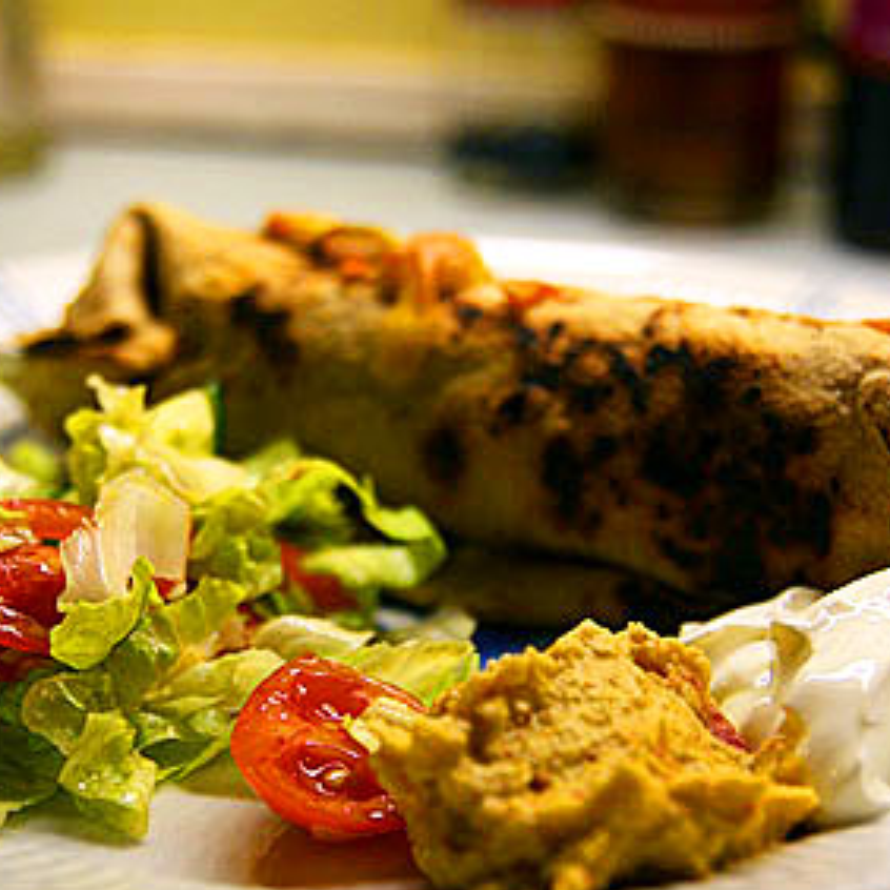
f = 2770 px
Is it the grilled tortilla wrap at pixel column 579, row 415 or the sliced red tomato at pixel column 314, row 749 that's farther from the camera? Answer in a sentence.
The grilled tortilla wrap lies farther out.
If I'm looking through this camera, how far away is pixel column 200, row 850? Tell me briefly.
358 millimeters or so.
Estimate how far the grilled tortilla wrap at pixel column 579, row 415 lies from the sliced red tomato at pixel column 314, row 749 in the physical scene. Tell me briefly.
Looks like 88 millimeters.
